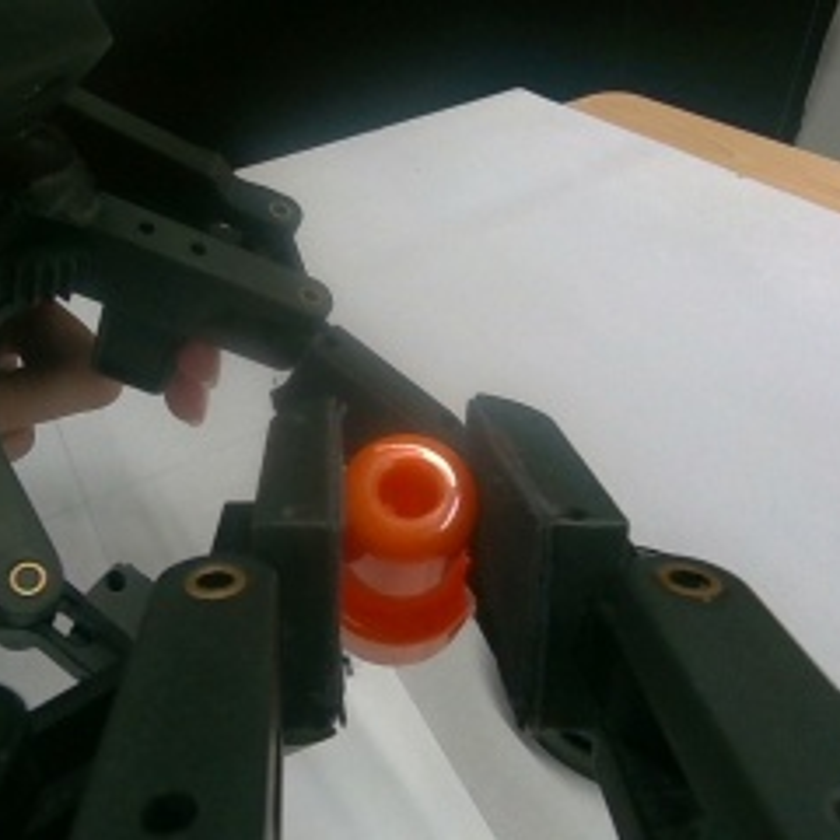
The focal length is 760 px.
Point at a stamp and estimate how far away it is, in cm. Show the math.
Pixel: (404, 540)
Edge pixels: (404, 664), (413, 436)
Size in pixels = √((413 - 404)² + (664 - 436)²) = 228 px
True size ≈ 2.9 cm
Depth = focal length · true size / size in pixels = 760 · 2.9 / 228 = 9.7 cm
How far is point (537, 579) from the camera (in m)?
0.075
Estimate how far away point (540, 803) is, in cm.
18.5
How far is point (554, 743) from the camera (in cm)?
19.2
